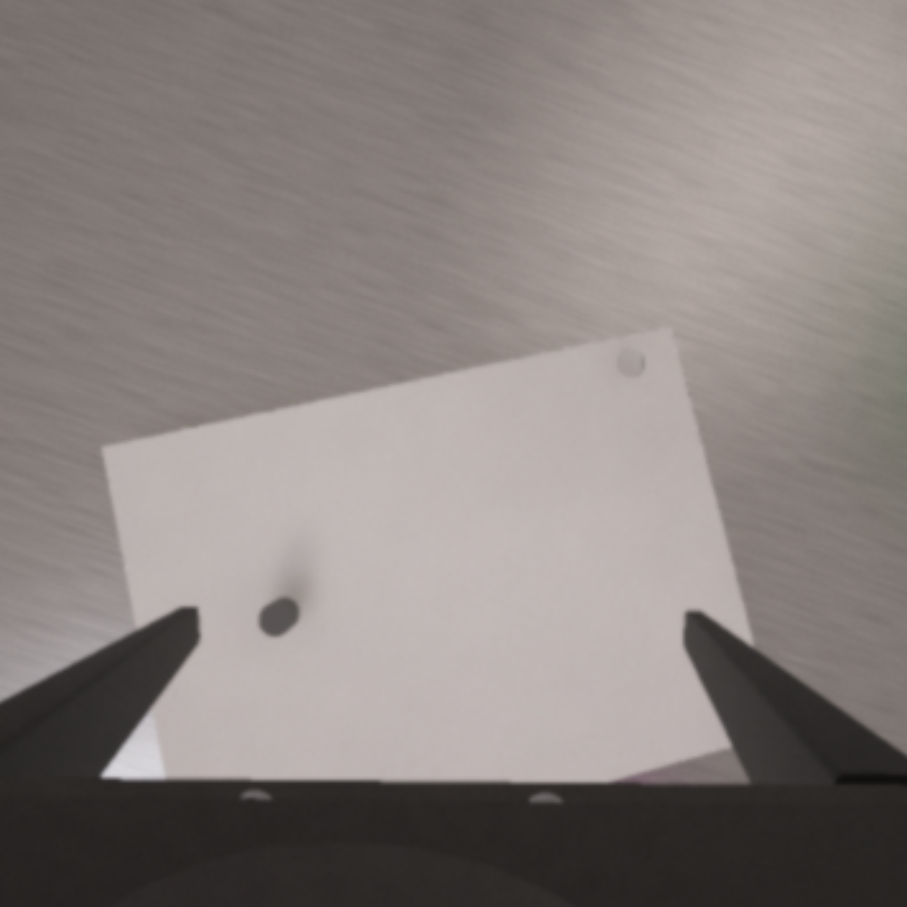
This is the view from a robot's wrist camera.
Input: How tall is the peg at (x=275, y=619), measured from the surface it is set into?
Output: ~13mm
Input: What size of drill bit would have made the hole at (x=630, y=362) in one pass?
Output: ~11mm
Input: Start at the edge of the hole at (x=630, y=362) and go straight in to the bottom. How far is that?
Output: ~4mm
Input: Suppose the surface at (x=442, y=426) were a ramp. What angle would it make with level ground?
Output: ~0 degrees
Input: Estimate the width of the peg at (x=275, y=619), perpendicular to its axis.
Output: ~12mm
